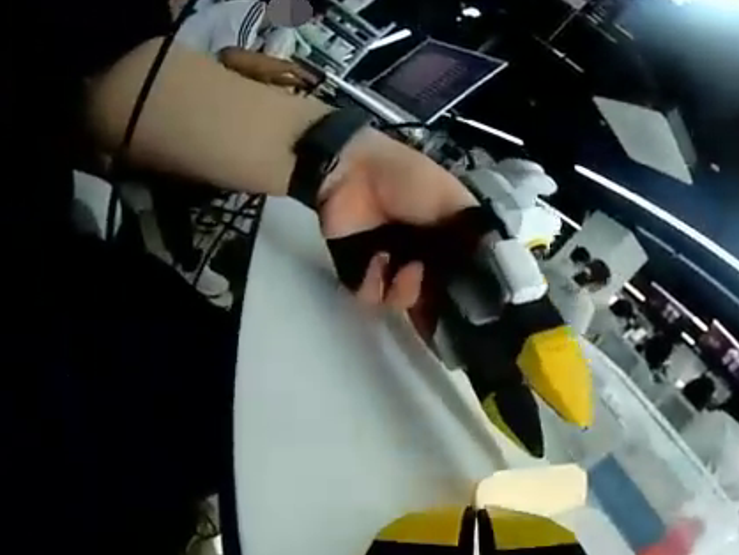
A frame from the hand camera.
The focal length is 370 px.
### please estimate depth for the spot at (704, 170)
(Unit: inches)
approximately 98 inches

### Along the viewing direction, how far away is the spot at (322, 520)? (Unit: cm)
approximately 10 centimetres

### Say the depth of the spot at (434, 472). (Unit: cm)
approximately 16 centimetres

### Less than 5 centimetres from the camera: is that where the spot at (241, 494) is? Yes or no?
no

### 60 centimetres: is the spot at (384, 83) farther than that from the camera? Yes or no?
yes

